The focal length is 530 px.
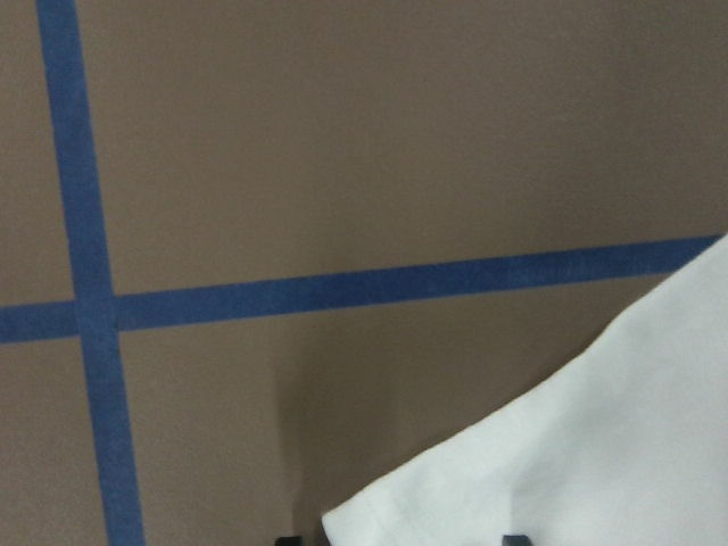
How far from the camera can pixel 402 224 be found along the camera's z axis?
0.492 feet

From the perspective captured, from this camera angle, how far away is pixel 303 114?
14.6 cm

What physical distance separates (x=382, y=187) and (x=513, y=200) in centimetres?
3.8

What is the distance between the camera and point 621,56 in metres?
0.153

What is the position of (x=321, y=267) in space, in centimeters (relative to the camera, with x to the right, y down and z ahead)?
(-1.2, -0.2, 14.8)

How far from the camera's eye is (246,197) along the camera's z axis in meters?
0.145

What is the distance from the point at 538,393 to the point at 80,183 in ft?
0.459

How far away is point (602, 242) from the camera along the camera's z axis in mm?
156

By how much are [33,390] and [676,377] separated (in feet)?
0.603

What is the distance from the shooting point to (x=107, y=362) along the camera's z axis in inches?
5.67

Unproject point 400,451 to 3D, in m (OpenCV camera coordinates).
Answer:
(0.011, 0.051, 0.154)

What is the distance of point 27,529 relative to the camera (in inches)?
5.68

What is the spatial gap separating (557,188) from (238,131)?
9.2cm

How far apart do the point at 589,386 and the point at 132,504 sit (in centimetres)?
13.5

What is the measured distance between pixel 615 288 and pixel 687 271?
2.2 cm

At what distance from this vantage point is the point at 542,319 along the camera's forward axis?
0.156 metres

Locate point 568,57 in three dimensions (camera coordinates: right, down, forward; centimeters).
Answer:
(5.9, -6.3, 15.2)

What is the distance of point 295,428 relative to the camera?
0.150m
